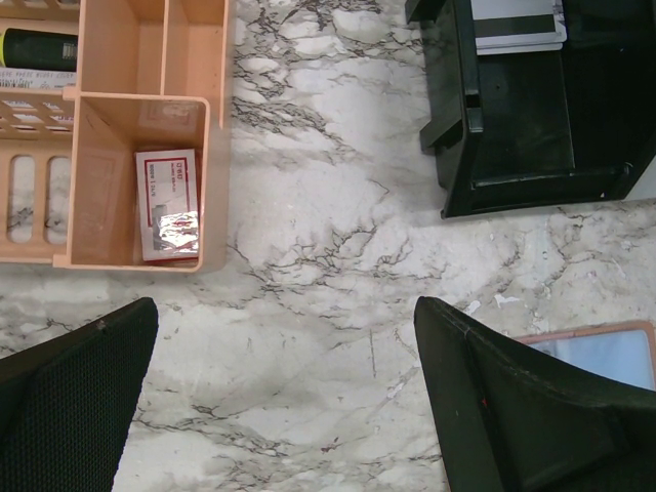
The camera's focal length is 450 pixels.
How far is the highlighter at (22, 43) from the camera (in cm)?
27.7
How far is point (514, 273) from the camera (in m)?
0.309
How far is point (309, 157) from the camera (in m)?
0.304
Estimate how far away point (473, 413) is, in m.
0.101
